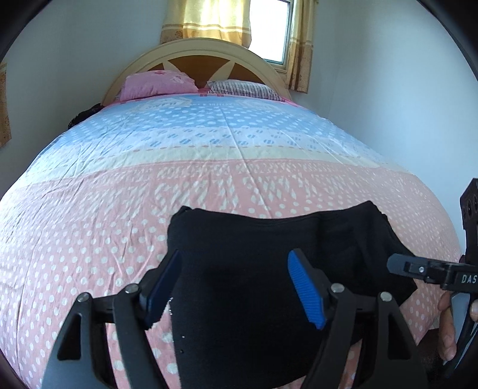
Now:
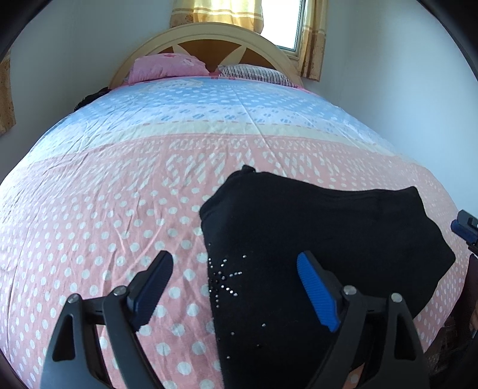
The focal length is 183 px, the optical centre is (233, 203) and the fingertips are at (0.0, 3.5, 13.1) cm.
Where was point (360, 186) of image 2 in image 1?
[337, 205]
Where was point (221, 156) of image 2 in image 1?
[204, 184]
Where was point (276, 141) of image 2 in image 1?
[257, 165]
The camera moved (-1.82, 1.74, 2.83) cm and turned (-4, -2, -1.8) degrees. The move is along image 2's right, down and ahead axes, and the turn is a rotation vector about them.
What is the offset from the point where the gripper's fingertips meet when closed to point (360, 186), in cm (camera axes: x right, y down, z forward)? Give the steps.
In image 1: (337, 205)
Lens distortion: too large to triangulate
Depth: about 24.3 cm
Right of the camera: about 20.6 cm
Down from the camera: about -2.8 cm
From the fingertips = (right, down, depth) - fingertips = (20.6, -2.8, 24.3) - (0.0, 3.5, 13.1) = (20.6, -6.3, 11.2) cm
If I closed now, would that point be between the fingertips? no
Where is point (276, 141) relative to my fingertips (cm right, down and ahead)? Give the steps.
In image 1: (257, 165)
Lens distortion: too large to triangulate
Depth: about 33.3 cm
Right of the camera: about 8.4 cm
Down from the camera: about -12.0 cm
From the fingertips = (right, down, depth) - fingertips = (8.4, -12.0, 33.3) - (0.0, 3.5, 13.1) = (8.4, -15.5, 20.2) cm
If I closed now, would that point be between the fingertips? no
